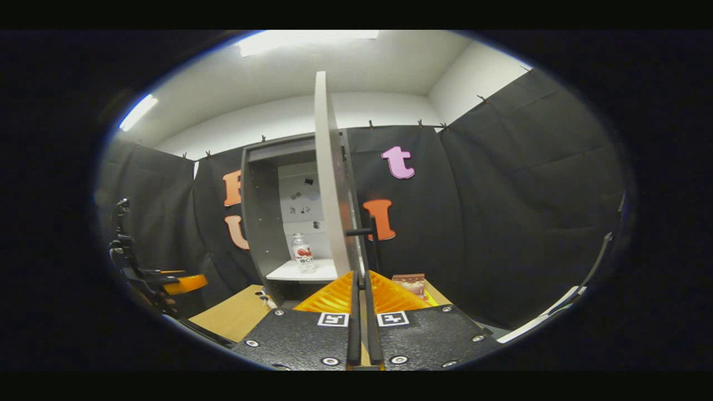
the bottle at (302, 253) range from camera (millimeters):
657
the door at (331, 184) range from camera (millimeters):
170
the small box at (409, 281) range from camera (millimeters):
831
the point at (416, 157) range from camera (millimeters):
1159
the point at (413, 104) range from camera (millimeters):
1747
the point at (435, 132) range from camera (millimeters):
1192
